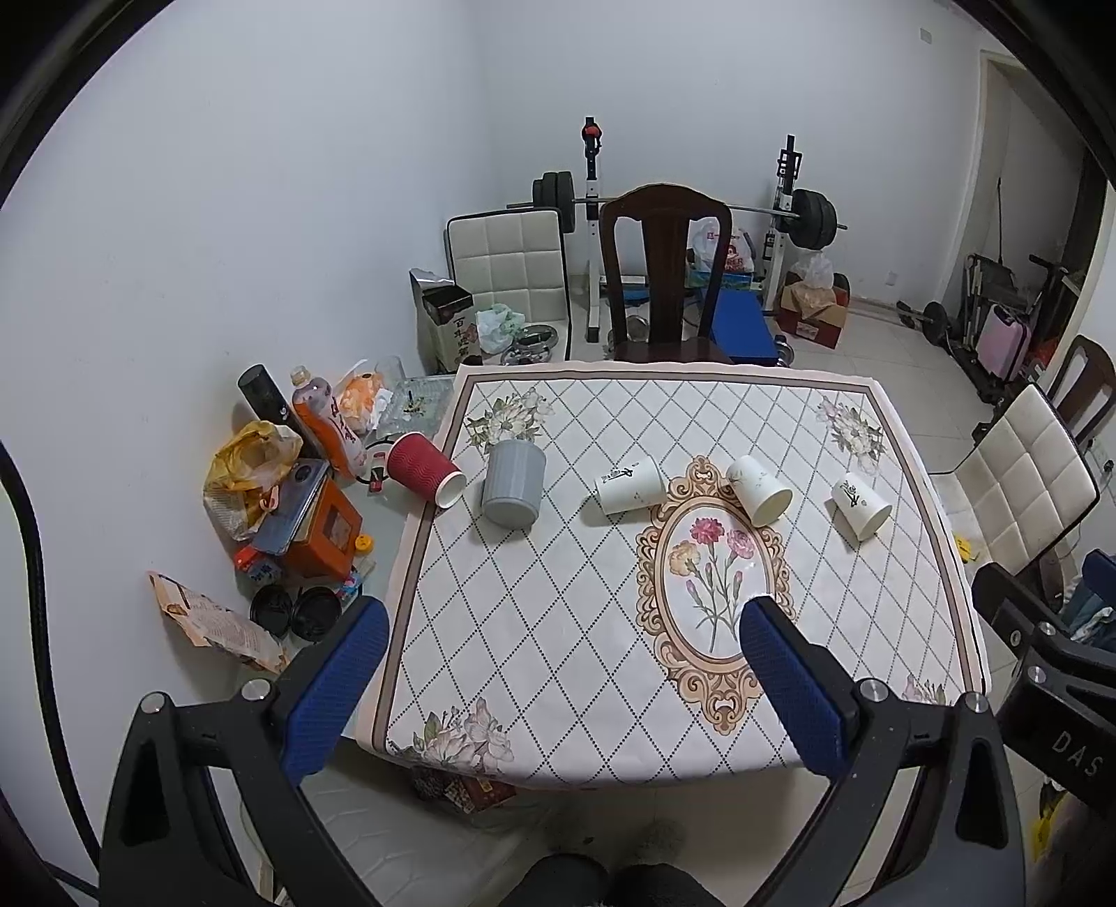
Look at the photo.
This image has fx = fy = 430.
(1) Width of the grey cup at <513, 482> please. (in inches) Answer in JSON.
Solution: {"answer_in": 3}
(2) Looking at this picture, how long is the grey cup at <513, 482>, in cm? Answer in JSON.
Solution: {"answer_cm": 13}
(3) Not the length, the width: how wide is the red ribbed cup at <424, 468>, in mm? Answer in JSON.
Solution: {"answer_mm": 74}
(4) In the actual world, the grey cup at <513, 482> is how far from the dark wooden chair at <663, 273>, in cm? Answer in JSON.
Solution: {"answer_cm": 98}
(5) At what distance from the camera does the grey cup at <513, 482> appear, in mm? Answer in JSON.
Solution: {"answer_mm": 555}
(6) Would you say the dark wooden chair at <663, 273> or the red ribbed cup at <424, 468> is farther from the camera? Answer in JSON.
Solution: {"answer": "dark wooden chair"}
